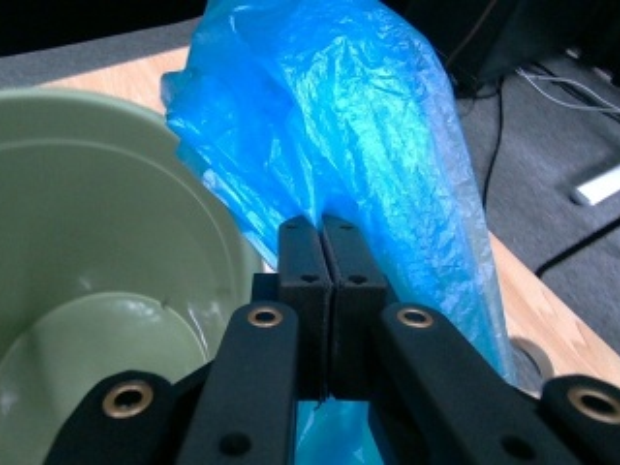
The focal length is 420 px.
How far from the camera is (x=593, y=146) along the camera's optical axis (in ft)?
5.332

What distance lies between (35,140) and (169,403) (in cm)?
20.0

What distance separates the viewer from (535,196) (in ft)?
4.658

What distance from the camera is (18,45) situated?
3.713 ft

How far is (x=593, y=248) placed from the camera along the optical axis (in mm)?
1331

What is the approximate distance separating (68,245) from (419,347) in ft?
0.767

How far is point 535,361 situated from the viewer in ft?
1.291

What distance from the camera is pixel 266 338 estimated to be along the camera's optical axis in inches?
2.59

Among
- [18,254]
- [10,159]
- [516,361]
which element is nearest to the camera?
[10,159]

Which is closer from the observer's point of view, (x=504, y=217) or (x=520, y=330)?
(x=520, y=330)

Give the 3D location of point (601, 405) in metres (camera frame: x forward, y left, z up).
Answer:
(0.059, -0.038, -0.023)

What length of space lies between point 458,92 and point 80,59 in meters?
1.328

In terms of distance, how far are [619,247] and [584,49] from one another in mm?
1039

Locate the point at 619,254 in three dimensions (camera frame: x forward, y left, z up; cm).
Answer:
(133.7, -91.8, -6.6)

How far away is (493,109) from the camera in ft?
5.428

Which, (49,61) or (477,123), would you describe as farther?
(477,123)

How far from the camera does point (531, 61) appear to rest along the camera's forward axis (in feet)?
5.890

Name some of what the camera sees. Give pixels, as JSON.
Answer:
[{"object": "blue plastic bag", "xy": [367, 136]}]
